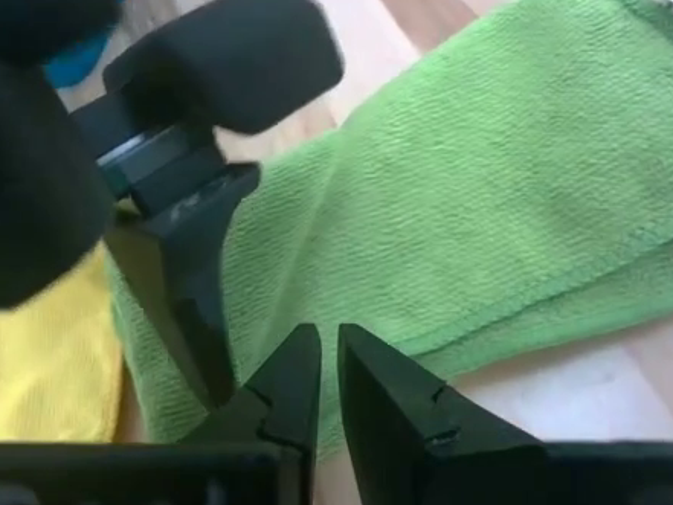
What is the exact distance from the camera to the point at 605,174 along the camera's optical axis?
147mm

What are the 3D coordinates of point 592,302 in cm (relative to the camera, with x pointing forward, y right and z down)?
(14.6, 7.0, 1.4)

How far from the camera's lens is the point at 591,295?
146 millimetres

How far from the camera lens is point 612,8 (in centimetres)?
15.6

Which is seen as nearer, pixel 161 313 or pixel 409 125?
pixel 161 313

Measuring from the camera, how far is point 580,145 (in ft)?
0.50

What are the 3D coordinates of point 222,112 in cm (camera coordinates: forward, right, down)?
(9.7, -2.3, -2.8)

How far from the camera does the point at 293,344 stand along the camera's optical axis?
3.61 inches

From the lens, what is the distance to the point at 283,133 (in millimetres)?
216

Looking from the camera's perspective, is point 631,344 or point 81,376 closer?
point 631,344

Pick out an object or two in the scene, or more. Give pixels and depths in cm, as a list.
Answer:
- folded green towel (522, 192): 15.4 cm

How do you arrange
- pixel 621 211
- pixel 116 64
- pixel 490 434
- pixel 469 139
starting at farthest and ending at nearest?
pixel 469 139 > pixel 621 211 > pixel 116 64 > pixel 490 434

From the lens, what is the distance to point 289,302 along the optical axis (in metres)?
0.16

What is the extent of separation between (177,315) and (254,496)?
85 millimetres

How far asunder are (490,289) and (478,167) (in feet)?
0.13

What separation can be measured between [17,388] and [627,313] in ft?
0.72

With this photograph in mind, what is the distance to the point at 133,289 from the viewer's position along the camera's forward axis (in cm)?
12.4

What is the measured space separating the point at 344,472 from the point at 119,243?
95 mm
